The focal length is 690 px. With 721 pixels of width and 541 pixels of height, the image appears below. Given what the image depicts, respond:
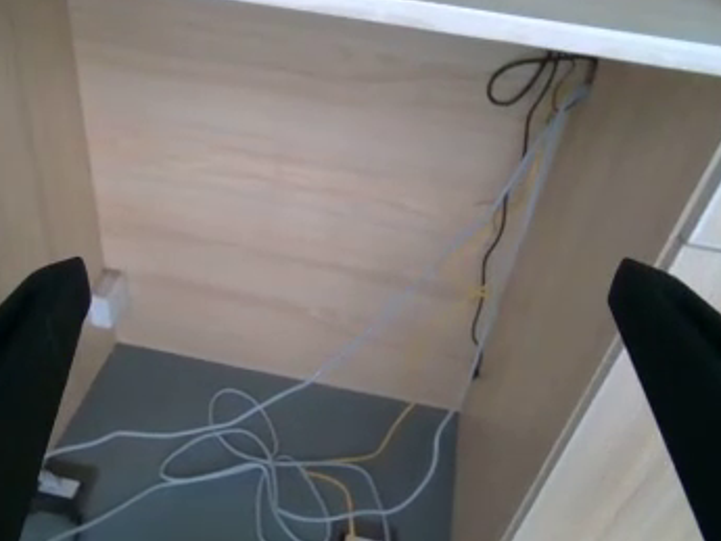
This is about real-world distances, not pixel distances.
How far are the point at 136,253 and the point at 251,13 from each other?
0.53 metres

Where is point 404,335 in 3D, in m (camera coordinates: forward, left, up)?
(1.347, -0.083, -0.126)

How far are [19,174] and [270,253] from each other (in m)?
0.45

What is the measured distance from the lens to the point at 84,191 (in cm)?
118.6

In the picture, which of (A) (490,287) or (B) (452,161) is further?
(A) (490,287)

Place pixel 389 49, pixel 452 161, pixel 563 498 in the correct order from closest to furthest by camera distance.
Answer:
1. pixel 563 498
2. pixel 389 49
3. pixel 452 161

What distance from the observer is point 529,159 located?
1.07 metres

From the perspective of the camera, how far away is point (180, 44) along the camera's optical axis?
103.7cm

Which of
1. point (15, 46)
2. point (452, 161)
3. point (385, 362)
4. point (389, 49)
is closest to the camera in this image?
point (15, 46)

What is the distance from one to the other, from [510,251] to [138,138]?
2.114ft

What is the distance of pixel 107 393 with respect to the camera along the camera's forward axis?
1381 mm

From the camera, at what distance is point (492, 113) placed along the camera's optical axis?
105.0 cm

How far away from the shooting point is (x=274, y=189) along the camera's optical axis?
1175mm

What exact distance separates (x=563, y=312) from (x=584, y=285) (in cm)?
6.3

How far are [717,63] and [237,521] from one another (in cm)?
105.9

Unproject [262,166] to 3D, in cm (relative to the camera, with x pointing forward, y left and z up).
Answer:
(115.1, 16.2, 17.1)

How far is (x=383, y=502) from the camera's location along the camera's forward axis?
4.208ft

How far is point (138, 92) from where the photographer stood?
1.09 metres

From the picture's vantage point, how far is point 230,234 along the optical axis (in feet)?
4.10

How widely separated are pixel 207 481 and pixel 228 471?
0.143 ft

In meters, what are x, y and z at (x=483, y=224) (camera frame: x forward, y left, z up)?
(1.167, -0.200, 0.073)

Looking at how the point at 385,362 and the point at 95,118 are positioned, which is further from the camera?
the point at 385,362

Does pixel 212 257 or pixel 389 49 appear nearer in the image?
pixel 389 49
